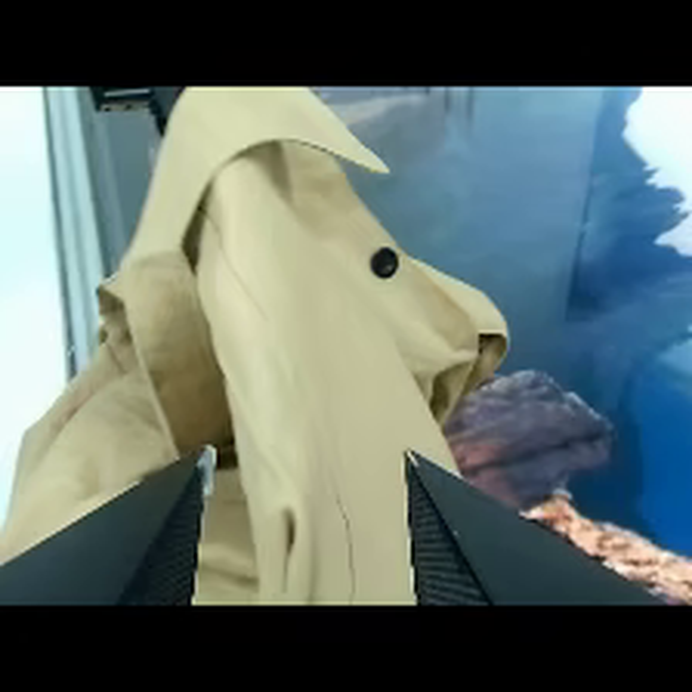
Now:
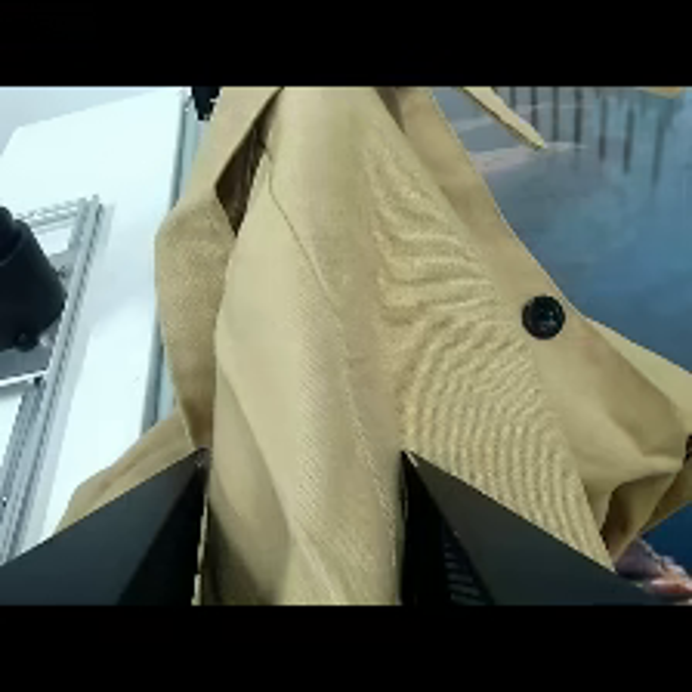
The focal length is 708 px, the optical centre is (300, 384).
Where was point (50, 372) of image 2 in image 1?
out of view
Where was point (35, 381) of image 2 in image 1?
out of view
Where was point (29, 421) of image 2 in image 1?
out of view
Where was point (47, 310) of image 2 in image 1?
out of view
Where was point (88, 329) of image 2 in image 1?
out of view
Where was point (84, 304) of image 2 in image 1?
out of view
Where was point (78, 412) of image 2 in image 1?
out of view
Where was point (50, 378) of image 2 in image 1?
out of view
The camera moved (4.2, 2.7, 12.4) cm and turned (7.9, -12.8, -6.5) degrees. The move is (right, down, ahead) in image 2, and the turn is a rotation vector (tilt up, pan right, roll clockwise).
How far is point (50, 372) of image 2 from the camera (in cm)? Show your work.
Match in image 1: out of view, so can't triangulate
Depth by eye ≈ 58.1 cm
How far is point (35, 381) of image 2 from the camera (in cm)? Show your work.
Match in image 1: out of view, so can't triangulate
Depth by eye ≈ 58.3 cm
